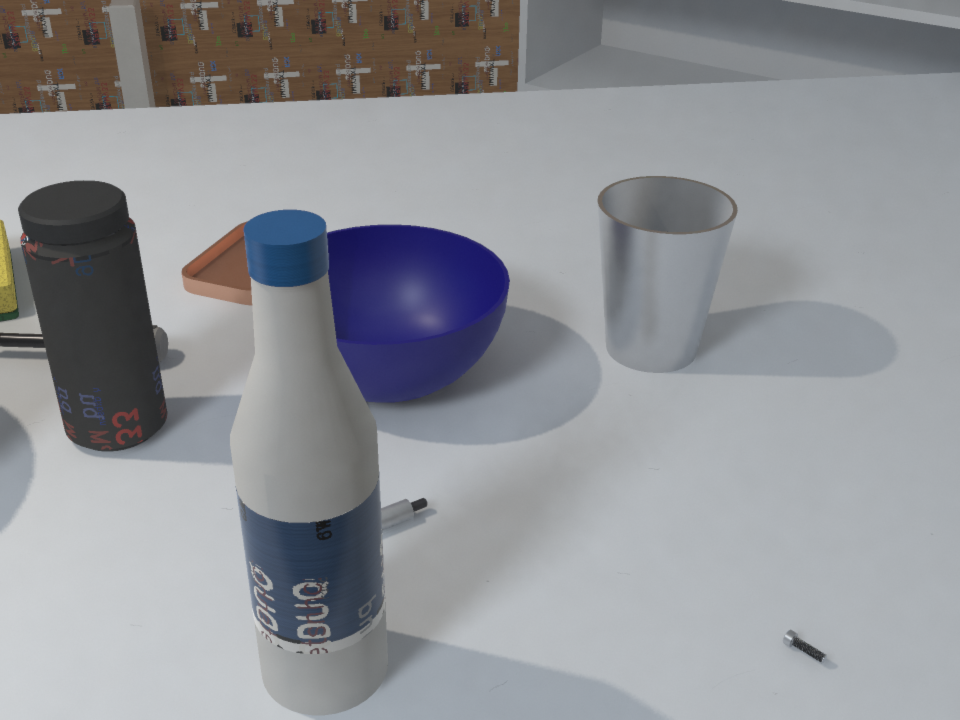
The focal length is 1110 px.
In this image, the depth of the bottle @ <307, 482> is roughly 0.435 metres.
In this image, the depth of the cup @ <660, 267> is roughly 0.697 metres.
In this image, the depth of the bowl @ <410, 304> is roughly 0.785 metres.
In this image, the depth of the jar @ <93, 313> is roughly 0.614 metres.
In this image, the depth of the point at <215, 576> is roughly 0.582 metres.
